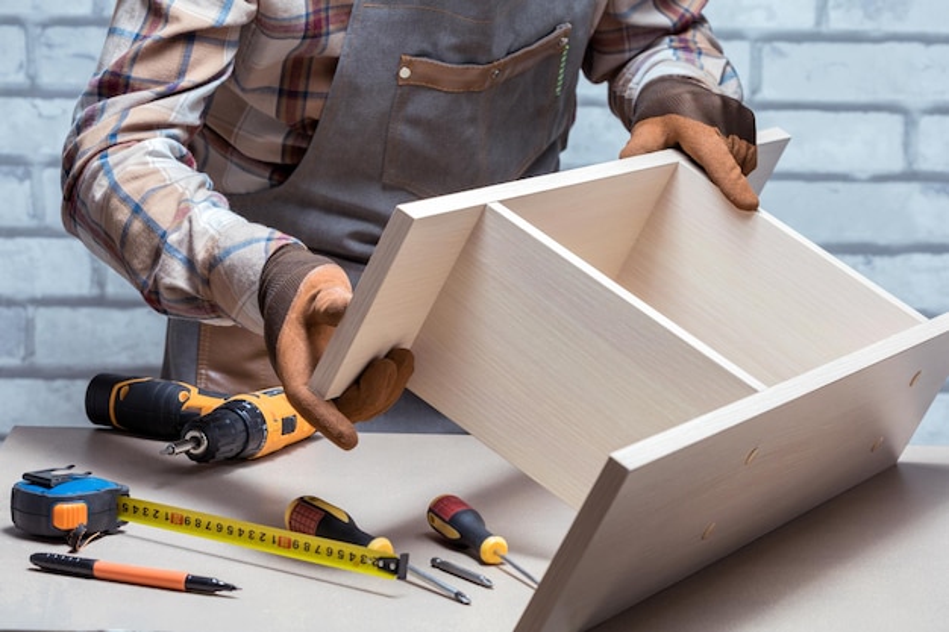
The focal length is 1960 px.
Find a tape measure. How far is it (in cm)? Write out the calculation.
Location: (117, 508)
Edge pixels: (14, 493), (405, 566)
Span in pixels = sqrt((405 - 14)^2 + (566 - 493)^2) = 398 px
Physical span ≈ 26.4 cm
Distance from the camera = focal length * physical span / span in pixels = 1960 * 26.4 / 398 = 130.0 cm
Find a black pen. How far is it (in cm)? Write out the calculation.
Location: (129, 573)
Edge pixels: (31, 560), (238, 588)
Span in pixels = sqrt((238 - 31)^2 + (588 - 560)^2) = 209 px
Physical span ≈ 13.2 cm
Distance from the camera = focal length * physical span / span in pixels = 1960 * 13.2 / 209 = 123.8 cm
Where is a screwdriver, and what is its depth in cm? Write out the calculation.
Location: (349, 532)
Edge pixels: (290, 503), (470, 600)
Span in pixels = sqrt((470 - 290)^2 + (600 - 503)^2) = 204 px
Physical span ≈ 13.7 cm
Distance from the camera = focal length * physical span / span in pixels = 1960 * 13.7 / 204 = 131.6 cm
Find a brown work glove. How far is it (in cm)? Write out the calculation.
Location: (306, 337)
Edge pixels: (275, 252), (358, 440)
Span in pixels = sqrt((358 - 275)^2 + (440 - 252)^2) = 206 px
Physical span ≈ 14.0 cm
Distance from the camera = focal length * physical span / span in pixels = 1960 * 14.0 / 206 = 133.2 cm
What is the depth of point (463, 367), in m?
1.335
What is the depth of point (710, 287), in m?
1.503
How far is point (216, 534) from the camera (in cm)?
129.7
